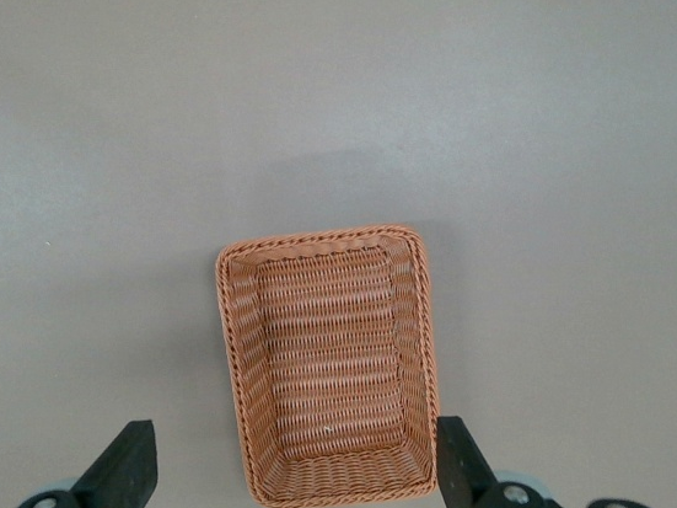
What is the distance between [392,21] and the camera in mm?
561

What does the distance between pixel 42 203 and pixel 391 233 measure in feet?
1.457

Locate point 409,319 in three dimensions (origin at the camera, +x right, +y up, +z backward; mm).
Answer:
(85, -78, -574)

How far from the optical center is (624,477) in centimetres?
64.3

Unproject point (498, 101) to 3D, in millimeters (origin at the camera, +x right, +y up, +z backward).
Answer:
(192, 183, -573)

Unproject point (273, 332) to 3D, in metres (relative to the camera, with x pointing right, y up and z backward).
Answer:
(-0.084, -0.102, -0.613)

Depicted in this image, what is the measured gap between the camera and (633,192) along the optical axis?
58.7 centimetres

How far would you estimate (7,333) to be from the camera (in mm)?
620

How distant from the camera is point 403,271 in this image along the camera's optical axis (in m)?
0.569

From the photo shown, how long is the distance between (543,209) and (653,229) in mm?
139

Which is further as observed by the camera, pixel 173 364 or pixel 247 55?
pixel 173 364

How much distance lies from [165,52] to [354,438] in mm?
546

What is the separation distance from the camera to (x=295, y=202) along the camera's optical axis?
59.3 cm

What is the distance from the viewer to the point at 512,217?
0.593m

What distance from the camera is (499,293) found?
608 millimetres

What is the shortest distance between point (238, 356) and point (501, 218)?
0.365m

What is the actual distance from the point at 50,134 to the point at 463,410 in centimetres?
63.7

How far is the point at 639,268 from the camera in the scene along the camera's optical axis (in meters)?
0.601

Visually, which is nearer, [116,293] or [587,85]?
[587,85]

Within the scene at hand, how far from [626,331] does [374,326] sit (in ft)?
1.062
